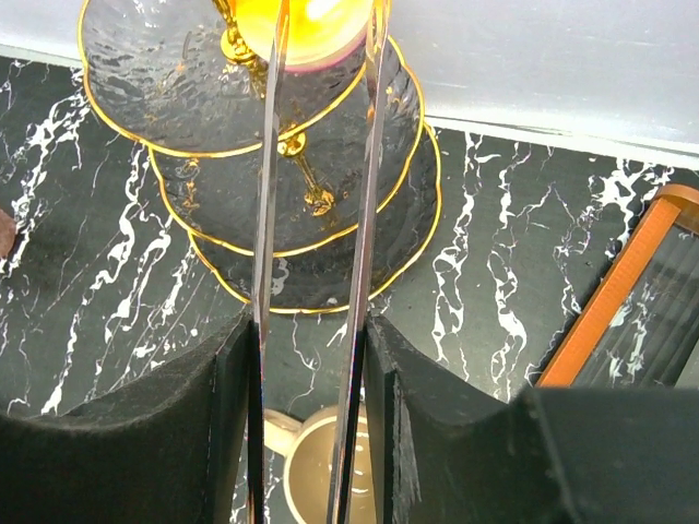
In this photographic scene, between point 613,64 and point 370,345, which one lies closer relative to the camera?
point 370,345

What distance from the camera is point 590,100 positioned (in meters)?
0.416

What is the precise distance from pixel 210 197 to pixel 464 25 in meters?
0.236

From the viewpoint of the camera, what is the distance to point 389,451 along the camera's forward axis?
0.086 metres

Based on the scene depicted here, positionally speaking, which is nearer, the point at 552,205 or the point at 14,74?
the point at 552,205

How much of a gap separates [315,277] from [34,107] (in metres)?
0.405

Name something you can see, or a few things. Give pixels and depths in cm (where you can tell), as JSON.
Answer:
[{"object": "gold three-tier stand", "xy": [157, 83], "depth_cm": 23.5}, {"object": "central gold post", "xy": [293, 144]}]

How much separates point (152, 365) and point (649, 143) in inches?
19.81

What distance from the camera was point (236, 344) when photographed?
11.7 centimetres

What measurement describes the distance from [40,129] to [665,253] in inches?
25.65

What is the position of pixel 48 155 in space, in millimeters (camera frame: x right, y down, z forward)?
(-341, -120, 520)

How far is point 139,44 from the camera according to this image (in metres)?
0.235

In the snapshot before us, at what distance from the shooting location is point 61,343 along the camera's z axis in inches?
18.08

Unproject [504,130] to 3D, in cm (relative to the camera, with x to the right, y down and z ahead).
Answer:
(14.8, -12.6, 46.1)

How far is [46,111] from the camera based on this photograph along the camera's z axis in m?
0.536

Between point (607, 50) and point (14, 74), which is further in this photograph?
point (14, 74)

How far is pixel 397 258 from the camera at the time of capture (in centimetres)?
42.2

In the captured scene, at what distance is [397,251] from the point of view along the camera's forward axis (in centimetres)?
43.6
